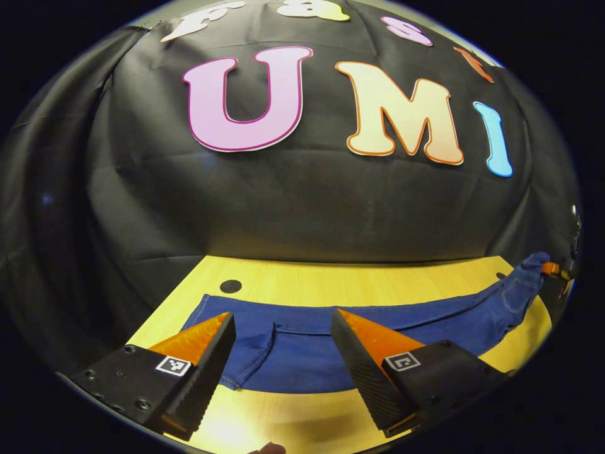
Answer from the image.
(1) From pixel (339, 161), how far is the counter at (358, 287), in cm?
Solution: 31.3
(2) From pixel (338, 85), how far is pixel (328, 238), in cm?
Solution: 39.4
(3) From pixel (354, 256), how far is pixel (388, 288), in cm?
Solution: 13.6
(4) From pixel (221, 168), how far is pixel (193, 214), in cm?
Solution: 15.8
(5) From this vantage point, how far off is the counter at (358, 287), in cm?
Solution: 43.1
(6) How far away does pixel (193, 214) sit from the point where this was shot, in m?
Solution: 0.450
